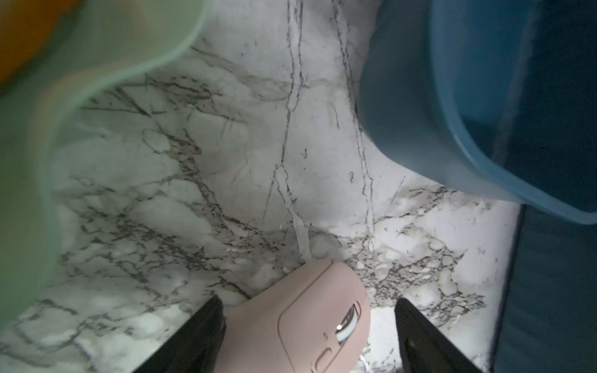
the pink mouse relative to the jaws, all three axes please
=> Left 0.2cm; down 0.6cm; back 0.5cm
